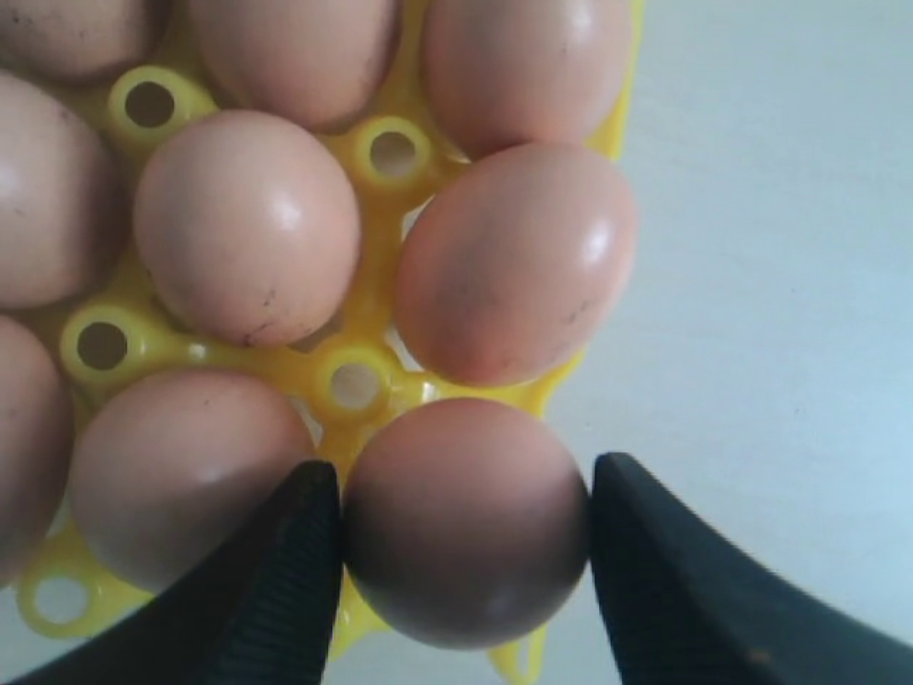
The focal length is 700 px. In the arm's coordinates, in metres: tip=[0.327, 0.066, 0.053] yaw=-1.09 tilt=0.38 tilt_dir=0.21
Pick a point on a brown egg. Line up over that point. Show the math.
Brown egg: pixel (518, 257)
Spot straight below the gripper: (463, 512)
Offset right in the image ~ 0.010 m
Offset up in the image ~ 0.045 m
Image right, in the arm's axes = (cos(yaw), sin(yaw)) = (cos(-1.09), sin(-1.09)) = (0.462, -0.887)
Image up, in the arm's axes = (-sin(yaw), cos(yaw)) = (0.887, 0.462)
Move = offset right * image right + offset up * image up = 0.010 * (0.462, -0.887) + 0.045 * (0.887, 0.462) = (0.045, 0.012) m
New position = tip + move = (0.327, 0.066) + (0.045, 0.012) = (0.372, 0.078) m
Length of the move = sqrt(0.045**2 + 0.012**2) = 0.047 m
Lined up to begin with (within 0.02 m)? 0.047 >= 0.02, so no
